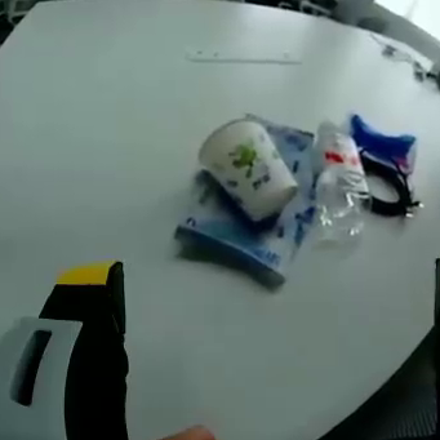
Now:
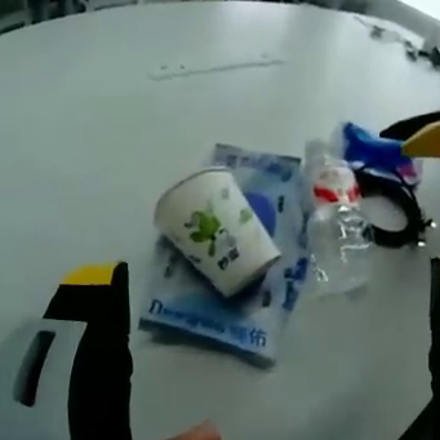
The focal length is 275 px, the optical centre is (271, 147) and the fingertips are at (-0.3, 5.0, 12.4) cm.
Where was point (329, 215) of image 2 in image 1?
[335, 179]
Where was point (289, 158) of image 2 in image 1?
[305, 132]
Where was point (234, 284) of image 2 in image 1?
[261, 206]
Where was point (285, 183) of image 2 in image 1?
[300, 152]
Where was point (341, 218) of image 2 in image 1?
[346, 176]
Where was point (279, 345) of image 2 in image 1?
[289, 268]
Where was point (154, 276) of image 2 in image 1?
[190, 202]
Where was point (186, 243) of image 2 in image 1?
[226, 170]
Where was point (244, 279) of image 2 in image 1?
[271, 200]
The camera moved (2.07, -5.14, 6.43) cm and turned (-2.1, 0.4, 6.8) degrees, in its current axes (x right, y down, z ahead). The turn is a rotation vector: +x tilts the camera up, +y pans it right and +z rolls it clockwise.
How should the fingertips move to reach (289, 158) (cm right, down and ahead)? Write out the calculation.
Match in image 1: (305, 132)
Lens distortion: small
With the camera's turn undone = (305, 132) rotated by (2.1, -0.4, -6.8) degrees = (301, 118)
Shift in y = 118 − 158 = -40 px
Pixels from centre = 118 − 147 = -29 px
Depth = (focal length × move down − pixels from centre × move ahead) ÷ shift = (275 × (-5.14) − (-29) × 6.43) ÷ (-40) = (-1413.5 − (-186.47)) ÷ (-40) = -1227.03 ÷ (-40) = 30.7 cm
Right of the camera = (x − centre x) × depth ÷ focal length = (289 − 271) × 30.7 ÷ 275 = 2.0 cm
Down from the camera = (y − centre y) × depth ÷ focal length = (158 − 147) × 30.7 ÷ 275 = 1.2 cm
Offset = (right, down, depth) − fingertips = (2.0, 1.2, 30.7) − (-0.3, 5.0, 12.4) = (2.3, -3.8, 18.3) cm
Between the fingers? no
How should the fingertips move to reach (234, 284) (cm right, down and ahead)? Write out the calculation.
Match in image 1: (261, 206)
Lens distortion: too large to triangulate
Estimated depth ≈ 16.6 cm
Right of the camera ≈ -2.5 cm
Down from the camera ≈ 9.1 cm
Offset = (right, down, depth) − fingertips = (-2.5, 9.1, 16.6) − (-0.3, 5.0, 12.4) = (-2.2, 4.1, 4.2) cm
Between the fingers? no
